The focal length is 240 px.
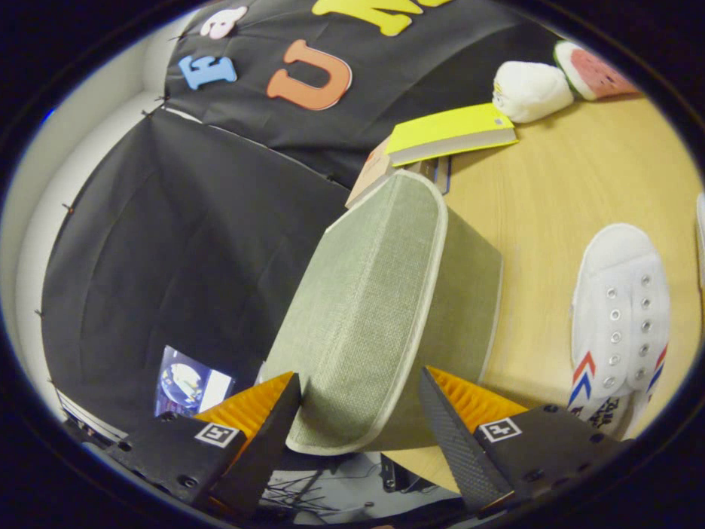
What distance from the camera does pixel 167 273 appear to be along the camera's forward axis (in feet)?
2.54

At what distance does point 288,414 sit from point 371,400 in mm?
47

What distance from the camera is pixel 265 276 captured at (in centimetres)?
91.4

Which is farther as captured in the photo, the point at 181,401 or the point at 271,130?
the point at 271,130

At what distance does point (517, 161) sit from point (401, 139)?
8.90 inches

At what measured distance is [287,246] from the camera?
937 millimetres

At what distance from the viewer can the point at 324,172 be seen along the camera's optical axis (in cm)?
95.4

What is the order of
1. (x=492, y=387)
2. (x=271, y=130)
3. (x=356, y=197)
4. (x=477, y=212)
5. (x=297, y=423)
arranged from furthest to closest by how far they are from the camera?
(x=271, y=130) → (x=356, y=197) → (x=477, y=212) → (x=492, y=387) → (x=297, y=423)

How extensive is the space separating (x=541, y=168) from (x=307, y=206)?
861 mm

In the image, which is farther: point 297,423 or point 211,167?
point 211,167

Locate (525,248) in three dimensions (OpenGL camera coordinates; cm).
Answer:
(19.1, 2.3, -21.9)

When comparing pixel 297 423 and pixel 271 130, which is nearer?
pixel 297 423

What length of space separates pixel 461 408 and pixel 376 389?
5.1 cm

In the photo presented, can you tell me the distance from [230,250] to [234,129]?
66.1 cm

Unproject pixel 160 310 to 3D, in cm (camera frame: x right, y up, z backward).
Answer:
(-79.1, -20.3, -73.9)

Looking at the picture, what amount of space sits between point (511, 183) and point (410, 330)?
0.31 m

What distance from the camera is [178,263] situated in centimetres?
79.6

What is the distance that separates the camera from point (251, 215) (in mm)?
898

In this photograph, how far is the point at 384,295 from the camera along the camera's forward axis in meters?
0.14

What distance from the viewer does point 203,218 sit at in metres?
0.84

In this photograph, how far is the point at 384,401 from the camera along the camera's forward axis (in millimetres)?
116

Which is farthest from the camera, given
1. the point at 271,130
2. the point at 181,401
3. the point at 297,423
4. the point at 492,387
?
the point at 271,130

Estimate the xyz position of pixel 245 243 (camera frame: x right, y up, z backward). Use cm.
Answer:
(-42.4, 10.0, -89.2)
